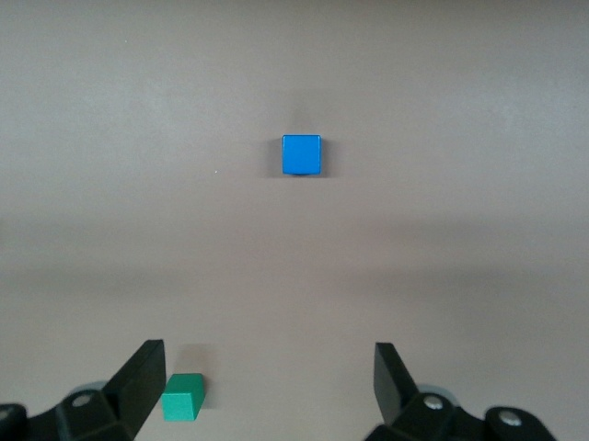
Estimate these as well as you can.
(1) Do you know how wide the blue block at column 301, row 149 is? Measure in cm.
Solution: Probably around 4.9 cm.
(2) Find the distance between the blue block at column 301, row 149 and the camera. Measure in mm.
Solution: That's 460 mm.
